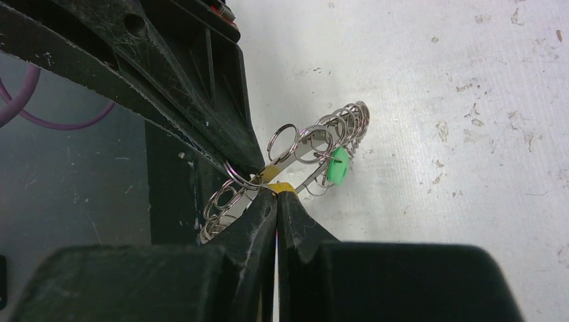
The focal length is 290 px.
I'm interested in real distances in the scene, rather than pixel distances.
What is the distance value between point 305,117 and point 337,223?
0.13m

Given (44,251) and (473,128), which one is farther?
(44,251)

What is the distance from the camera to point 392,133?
313mm

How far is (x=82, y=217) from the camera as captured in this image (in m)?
0.42

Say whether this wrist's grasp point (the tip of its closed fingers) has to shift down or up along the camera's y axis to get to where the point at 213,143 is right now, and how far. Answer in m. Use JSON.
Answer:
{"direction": "up", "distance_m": 0.026}

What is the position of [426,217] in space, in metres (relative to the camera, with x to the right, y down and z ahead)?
(0.145, 0.058, 0.293)

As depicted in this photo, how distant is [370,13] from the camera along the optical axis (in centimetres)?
33.8

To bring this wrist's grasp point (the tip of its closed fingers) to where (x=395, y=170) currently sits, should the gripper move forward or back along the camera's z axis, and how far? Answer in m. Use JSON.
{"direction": "forward", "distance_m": 0.158}

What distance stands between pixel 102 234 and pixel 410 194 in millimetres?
402

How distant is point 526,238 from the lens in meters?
0.27

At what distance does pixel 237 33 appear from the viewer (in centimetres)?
16.8

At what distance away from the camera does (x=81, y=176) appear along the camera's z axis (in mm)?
428

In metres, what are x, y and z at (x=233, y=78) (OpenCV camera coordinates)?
(-0.027, -0.046, 0.163)

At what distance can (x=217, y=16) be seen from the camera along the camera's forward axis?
0.16 metres

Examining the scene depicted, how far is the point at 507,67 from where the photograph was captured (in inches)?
11.42

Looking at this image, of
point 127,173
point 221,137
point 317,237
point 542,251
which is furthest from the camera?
point 127,173

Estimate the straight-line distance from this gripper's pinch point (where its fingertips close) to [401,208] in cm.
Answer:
19.9

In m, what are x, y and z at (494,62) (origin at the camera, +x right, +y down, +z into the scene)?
(0.217, -0.100, 0.294)

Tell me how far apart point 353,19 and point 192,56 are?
25.9 centimetres

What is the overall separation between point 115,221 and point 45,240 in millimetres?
134

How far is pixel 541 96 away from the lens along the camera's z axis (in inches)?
10.97

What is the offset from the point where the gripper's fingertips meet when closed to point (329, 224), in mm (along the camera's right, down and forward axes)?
(55, 52, 169)

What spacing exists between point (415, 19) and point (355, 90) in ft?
0.34

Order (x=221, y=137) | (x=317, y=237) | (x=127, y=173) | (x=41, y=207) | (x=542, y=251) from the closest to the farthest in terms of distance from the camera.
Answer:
(x=317, y=237), (x=221, y=137), (x=542, y=251), (x=127, y=173), (x=41, y=207)

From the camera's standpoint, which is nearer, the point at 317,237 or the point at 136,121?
the point at 317,237

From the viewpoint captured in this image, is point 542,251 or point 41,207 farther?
point 41,207

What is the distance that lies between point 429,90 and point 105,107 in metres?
0.44
